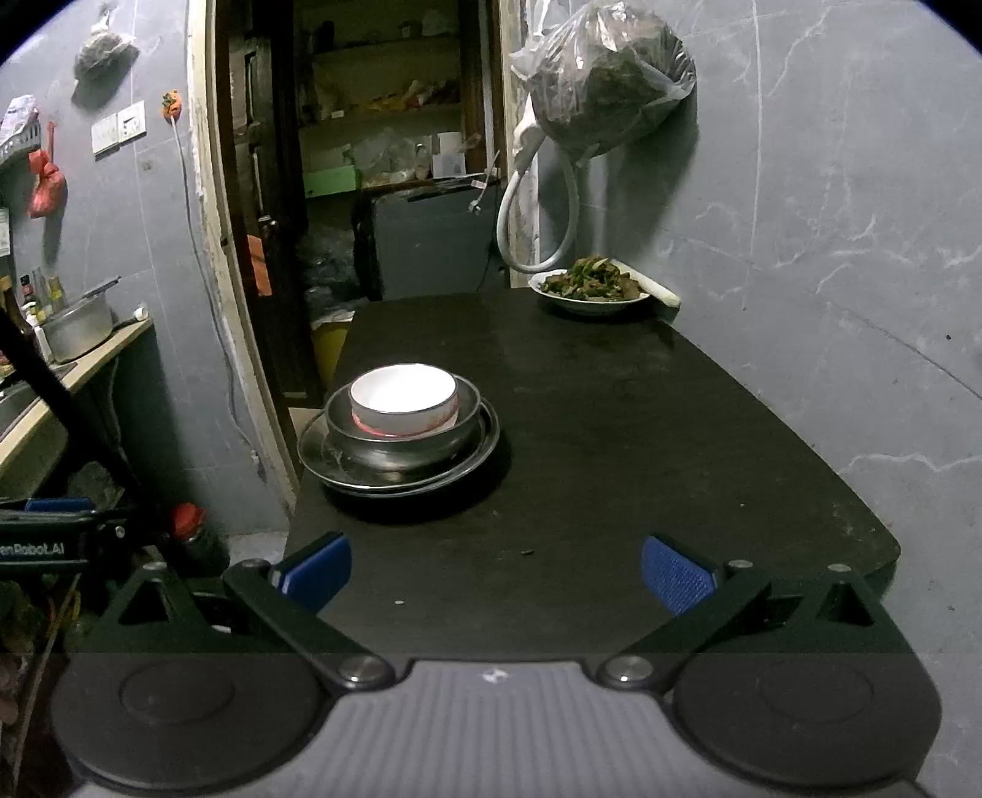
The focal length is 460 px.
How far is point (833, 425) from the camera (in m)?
0.36
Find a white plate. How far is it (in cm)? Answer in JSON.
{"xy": [577, 306], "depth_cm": 66.2}
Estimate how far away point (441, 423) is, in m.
0.35
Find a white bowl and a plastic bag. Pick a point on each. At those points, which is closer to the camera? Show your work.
White bowl: pixel (404, 397), depth ≈ 35.0 cm
Plastic bag: pixel (601, 78), depth ≈ 45.9 cm
Comparison: 35.0 < 45.9
Closer to the camera: white bowl
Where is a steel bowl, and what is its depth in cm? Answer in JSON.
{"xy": [410, 453], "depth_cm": 33.5}
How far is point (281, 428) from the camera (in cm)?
122.3
